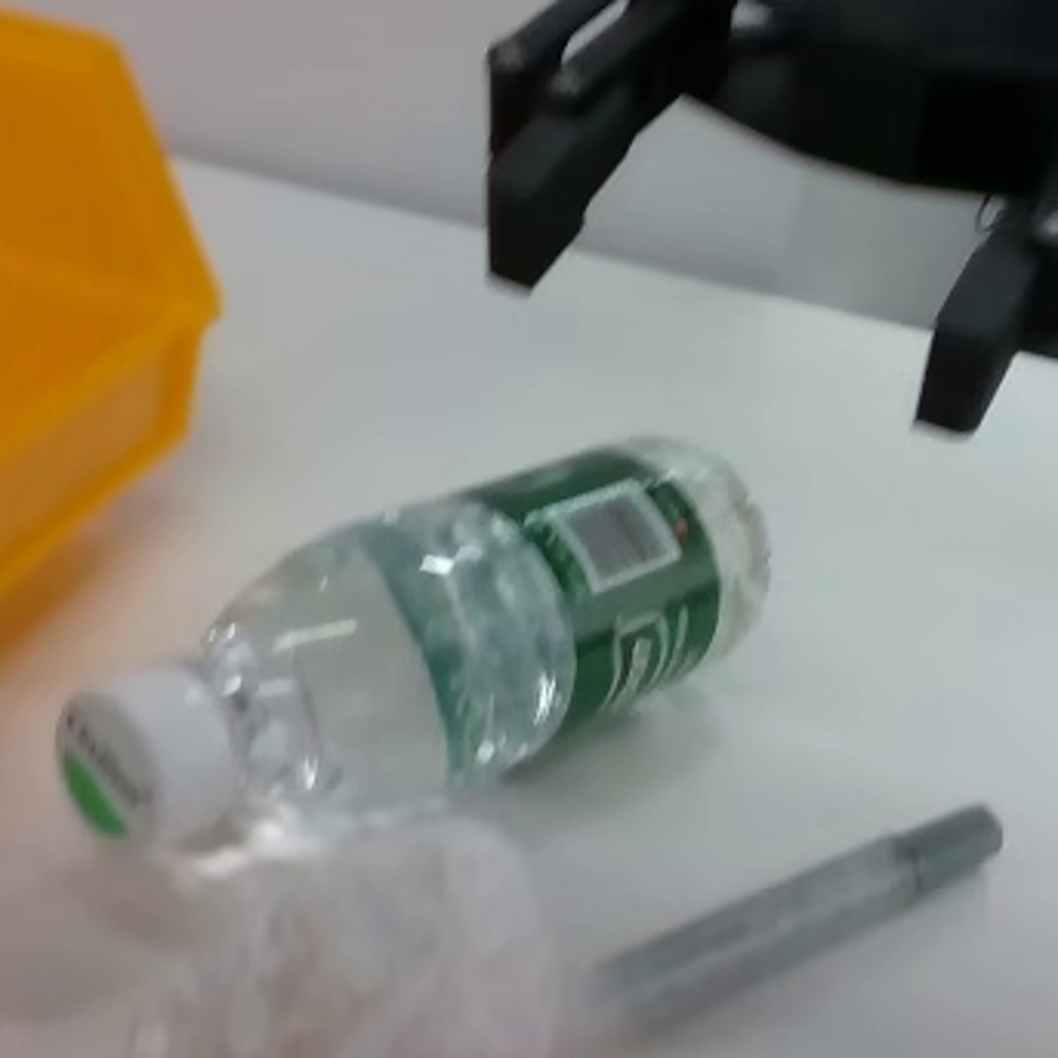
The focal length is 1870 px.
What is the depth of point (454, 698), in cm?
36.1
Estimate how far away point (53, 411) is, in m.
0.393
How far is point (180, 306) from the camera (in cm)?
46.2
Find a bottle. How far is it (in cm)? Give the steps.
Pixel: (445, 636)
Opposite edges: (372, 518), (454, 783)
Apparent size = sqrt((454 - 372)**2 + (783 - 518)**2) = 277 px
Actual size ~ 5.5 cm
Depth = focal length * actual size / apparent size = 1870 * 5.5 / 277 = 37.1 cm
